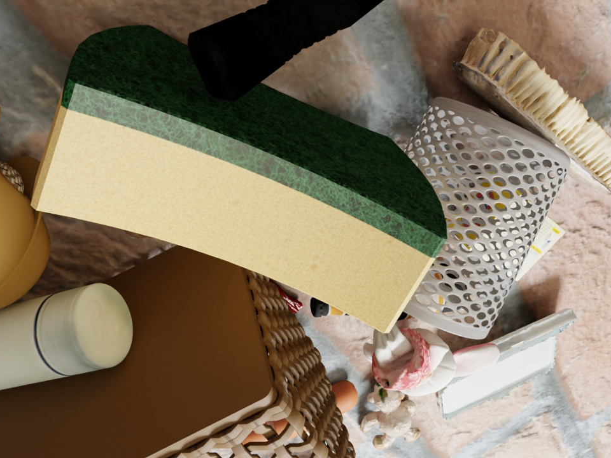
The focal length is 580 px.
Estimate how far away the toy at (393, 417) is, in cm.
79.5
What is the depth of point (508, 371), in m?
0.820
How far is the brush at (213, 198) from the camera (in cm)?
41.0
